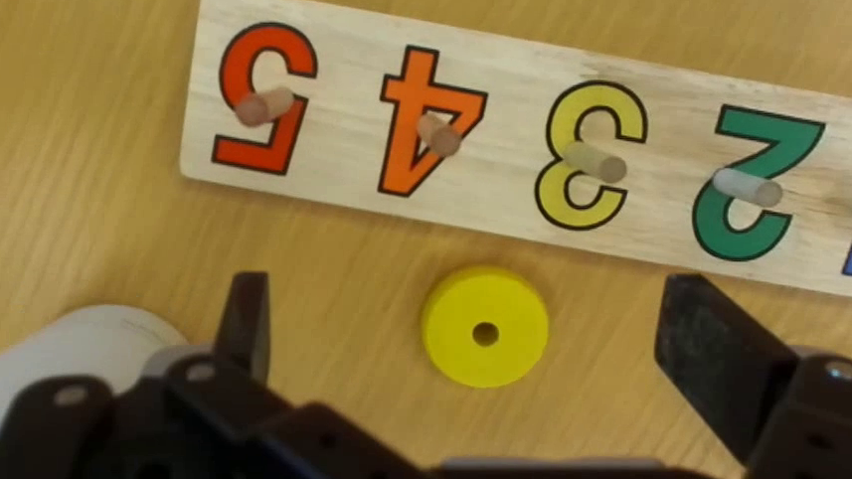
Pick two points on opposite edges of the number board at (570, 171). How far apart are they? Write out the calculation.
Physical span ≈ 5.3 cm
Endpoints: (557, 245), (592, 54)
Apparent span = √((592 − 557)² + (245 − 54)²) = 194 px
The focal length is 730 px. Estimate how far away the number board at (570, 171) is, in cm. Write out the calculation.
Depth = focal length × physical span ÷ apparent span = 730 × 5.3 ÷ 194 = 19.9 cm
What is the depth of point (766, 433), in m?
0.093
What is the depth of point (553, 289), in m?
0.220
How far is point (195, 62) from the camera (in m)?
0.199
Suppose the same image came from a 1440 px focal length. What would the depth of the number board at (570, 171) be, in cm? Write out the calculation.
Depth = focal length × physical span ÷ apparent span = 1440 × 5.3 ÷ 194 = 39.3 cm
